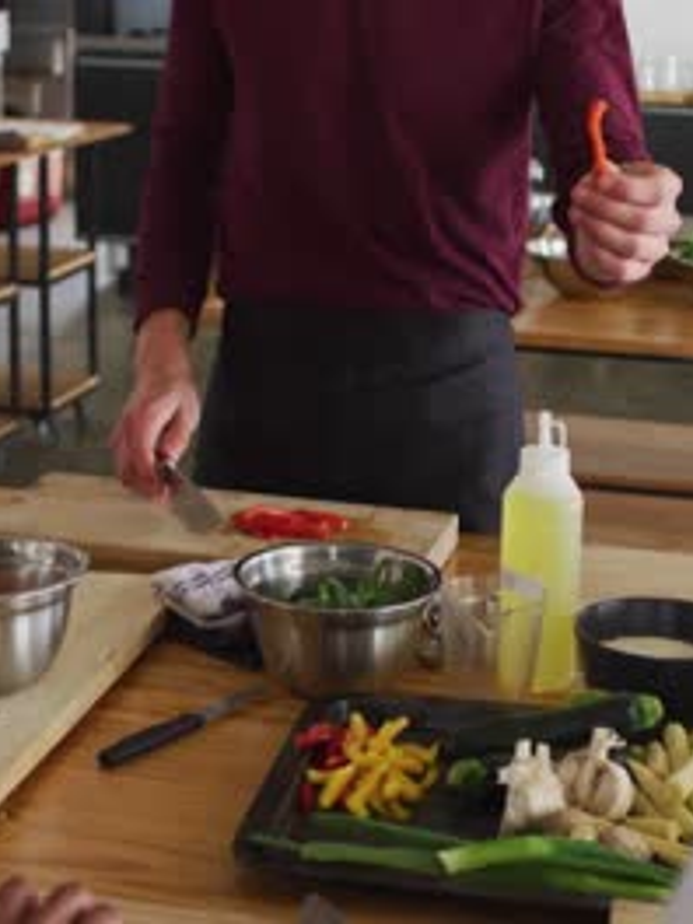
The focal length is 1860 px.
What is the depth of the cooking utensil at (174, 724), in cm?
150.2
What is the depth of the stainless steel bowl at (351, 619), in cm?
157.0
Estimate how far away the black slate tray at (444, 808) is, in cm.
134.0
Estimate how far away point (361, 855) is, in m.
1.245
